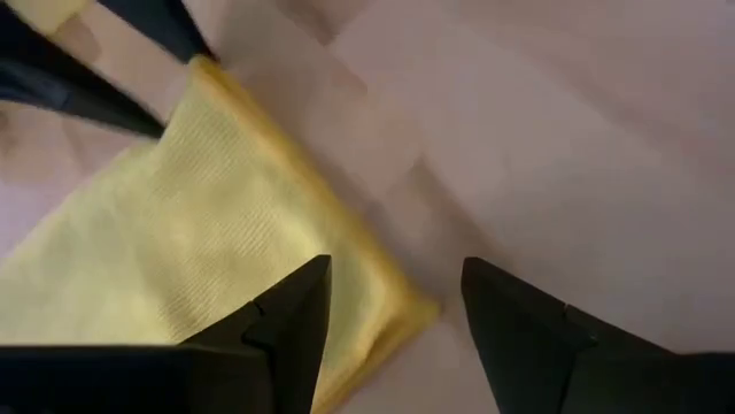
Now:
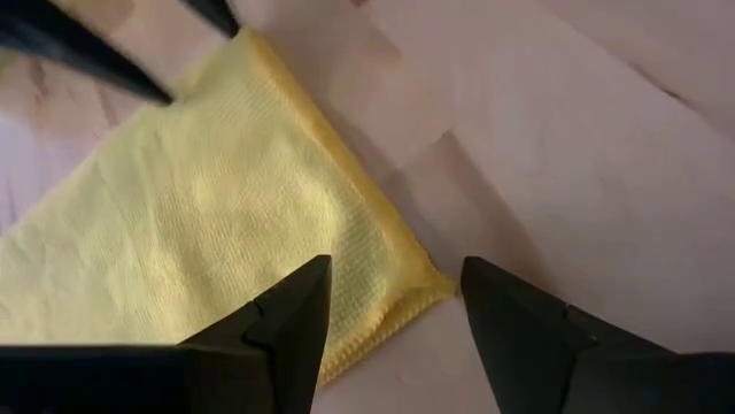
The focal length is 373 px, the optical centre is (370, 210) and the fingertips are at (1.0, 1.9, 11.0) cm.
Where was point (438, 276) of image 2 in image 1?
[420, 301]
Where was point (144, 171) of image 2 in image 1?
[121, 217]
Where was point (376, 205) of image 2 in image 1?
[355, 236]
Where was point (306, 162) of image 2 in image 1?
[285, 199]
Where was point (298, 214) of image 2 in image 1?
[279, 251]
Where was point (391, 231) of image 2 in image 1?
[372, 261]
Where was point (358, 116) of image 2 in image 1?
[334, 150]
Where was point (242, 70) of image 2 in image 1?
[213, 111]
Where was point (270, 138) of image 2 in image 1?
[247, 176]
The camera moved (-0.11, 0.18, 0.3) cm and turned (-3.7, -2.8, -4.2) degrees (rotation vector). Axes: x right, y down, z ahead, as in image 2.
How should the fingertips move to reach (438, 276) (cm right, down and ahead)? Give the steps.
In image 1: (420, 301)
Lens distortion: small
Without the rotation = (420, 301) rotated by (3.7, 2.8, 4.2) degrees = (432, 280)
Parallax in x = 432 - 438 = -6 px, too small to triangulate
Estimated depth ≈ 11.0 cm
Right of the camera = (x - centre x) × depth / focal length = (438 - 370) × 11.0 / 373 = 2.0 cm
Down from the camera = (y - centre y) × depth / focal length = (276 - 210) × 11.0 / 373 = 1.9 cm
Offset = (right, down, depth) - fingertips = (2.0, 1.9, 11.0) - (1.0, 1.9, 11.0) = (1.0, 0.0, 0.0) cm
Between the fingers? yes
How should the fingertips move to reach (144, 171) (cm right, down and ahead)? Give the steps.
In image 1: (121, 217)
Lens distortion: small
Without the rotation = (121, 217) rotated by (3.7, 2.8, 4.2) degrees = (147, 176)
Parallax in y = 176 - 171 = 5 px, too small to triangulate
Estimated depth ≈ 16.4 cm
Right of the camera ≈ -10.1 cm
Down from the camera ≈ -1.7 cm
Offset = (right, down, depth) - fingertips = (-10.1, -1.7, 16.4) - (1.0, 1.9, 11.0) = (-11.1, -3.6, 5.4) cm
Between the fingers? no
